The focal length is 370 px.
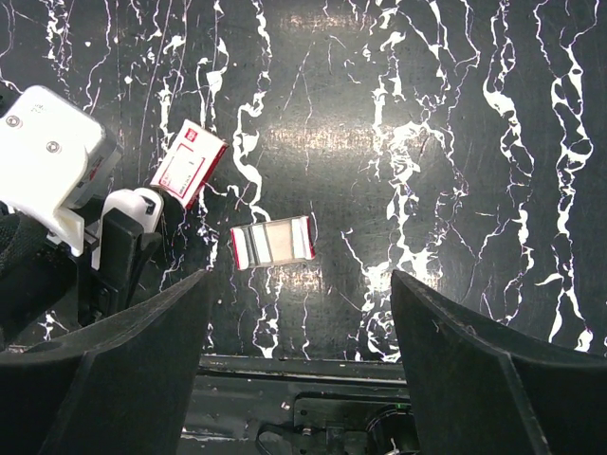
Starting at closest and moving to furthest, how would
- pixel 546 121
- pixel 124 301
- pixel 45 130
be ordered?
pixel 45 130 < pixel 124 301 < pixel 546 121

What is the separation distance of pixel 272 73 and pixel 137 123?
0.433 feet

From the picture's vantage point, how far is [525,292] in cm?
32.6

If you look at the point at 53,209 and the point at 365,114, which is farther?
the point at 365,114

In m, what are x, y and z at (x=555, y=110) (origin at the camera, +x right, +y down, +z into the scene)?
(0.211, -0.101, 0.308)

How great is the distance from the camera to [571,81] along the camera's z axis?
1.000 feet

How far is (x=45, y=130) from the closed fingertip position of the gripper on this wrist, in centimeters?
13.0

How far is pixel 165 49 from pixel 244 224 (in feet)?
0.558

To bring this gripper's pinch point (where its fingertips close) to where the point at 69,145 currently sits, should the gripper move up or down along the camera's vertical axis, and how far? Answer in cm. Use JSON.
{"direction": "up", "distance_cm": 5.8}

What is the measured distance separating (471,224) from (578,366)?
0.970 feet

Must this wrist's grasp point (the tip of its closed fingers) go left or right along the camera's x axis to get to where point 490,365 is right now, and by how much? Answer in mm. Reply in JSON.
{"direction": "right", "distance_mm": 38}

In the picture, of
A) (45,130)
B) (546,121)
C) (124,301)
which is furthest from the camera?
(546,121)

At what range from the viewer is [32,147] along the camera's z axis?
161 millimetres

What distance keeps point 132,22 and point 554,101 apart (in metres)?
0.371

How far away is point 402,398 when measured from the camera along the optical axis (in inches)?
13.66

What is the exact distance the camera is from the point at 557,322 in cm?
32.7

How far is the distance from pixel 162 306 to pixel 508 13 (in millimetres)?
351

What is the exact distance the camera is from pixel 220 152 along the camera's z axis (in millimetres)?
326

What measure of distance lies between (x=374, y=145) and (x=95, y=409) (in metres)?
0.294

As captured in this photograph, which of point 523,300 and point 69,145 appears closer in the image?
point 69,145

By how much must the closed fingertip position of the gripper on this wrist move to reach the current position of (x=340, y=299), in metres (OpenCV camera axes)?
(0.034, 0.042, 0.191)

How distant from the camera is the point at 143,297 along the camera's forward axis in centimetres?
35.5

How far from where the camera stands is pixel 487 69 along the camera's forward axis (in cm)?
30.9

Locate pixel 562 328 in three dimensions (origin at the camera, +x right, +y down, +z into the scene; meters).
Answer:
(0.231, 0.087, 0.327)

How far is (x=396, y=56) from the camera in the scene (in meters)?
0.313

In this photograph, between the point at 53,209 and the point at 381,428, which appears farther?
the point at 381,428

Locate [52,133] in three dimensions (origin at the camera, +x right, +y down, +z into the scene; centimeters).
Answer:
(-11.1, -4.3, 16.3)
